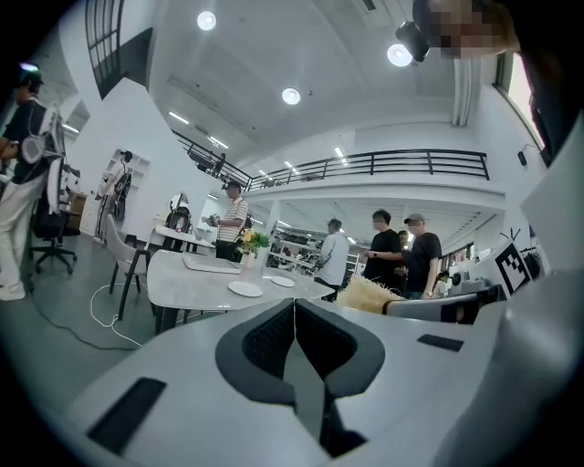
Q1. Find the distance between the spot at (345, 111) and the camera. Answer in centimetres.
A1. roughly 312.8 centimetres

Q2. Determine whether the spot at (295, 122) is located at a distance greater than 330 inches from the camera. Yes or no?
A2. no

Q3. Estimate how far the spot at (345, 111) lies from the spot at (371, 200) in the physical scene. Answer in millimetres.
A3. roughly 2862 millimetres

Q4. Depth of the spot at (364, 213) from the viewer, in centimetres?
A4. roughly 395.9 centimetres

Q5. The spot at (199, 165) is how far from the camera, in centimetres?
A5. roughly 403.2 centimetres

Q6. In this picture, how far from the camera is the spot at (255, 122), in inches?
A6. roughly 170.2 inches

